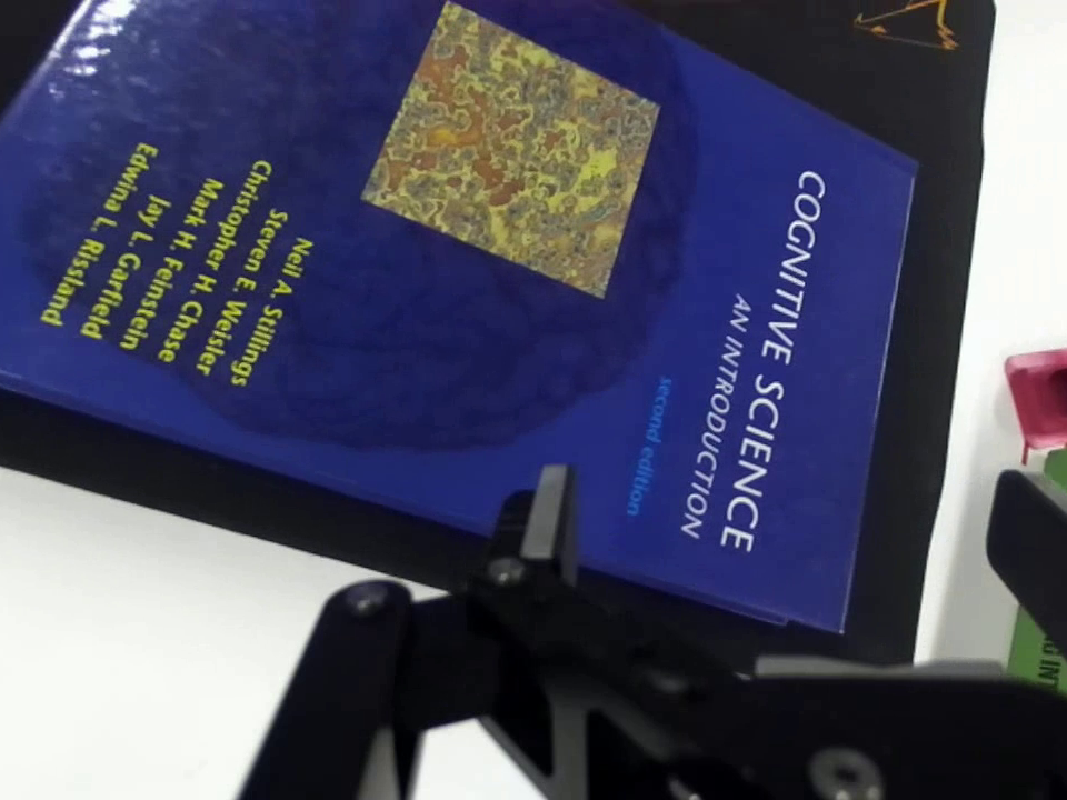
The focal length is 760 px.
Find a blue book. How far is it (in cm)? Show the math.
Position in the image: (408, 246)
Endpoints: (11, 108), (883, 369)
Span in pixels = √((883 − 11)² + (369 − 108)²) = 910 px
True span ≈ 25.9 cm
Distance from the camera = focal length × true span / span in pixels = 760 × 25.9 / 910 = 21.6 cm
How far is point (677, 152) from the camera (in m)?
0.254
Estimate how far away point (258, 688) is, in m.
0.212
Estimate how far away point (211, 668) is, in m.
0.208
